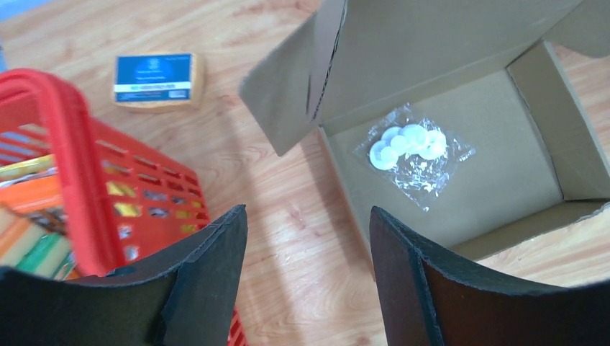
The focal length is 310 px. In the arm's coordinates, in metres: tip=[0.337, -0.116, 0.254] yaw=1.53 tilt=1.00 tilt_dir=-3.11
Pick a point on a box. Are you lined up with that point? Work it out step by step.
Box: at (454, 57)
Spot straight below the gripper: (329, 211)
Offset right in the image ~ 0.123 m
Offset up in the image ~ 0.146 m
Image right, in the arm's axes = (cos(yaw), sin(yaw)) = (cos(1.53), sin(1.53)) = (0.041, 0.999)
Image up, in the arm's axes = (-sin(yaw), cos(yaw)) = (-0.999, 0.041)
Move = offset right * image right + offset up * image up = 0.123 * (0.041, 0.999) + 0.146 * (-0.999, 0.041) = (-0.141, 0.129) m
Target = tip + move = (0.337, -0.116) + (-0.141, 0.129) = (0.196, 0.013) m
Distance to move = sqrt((-0.141)**2 + 0.129**2) = 0.191 m
Lined up (within 0.02 m)? 0.191 >= 0.02, so no
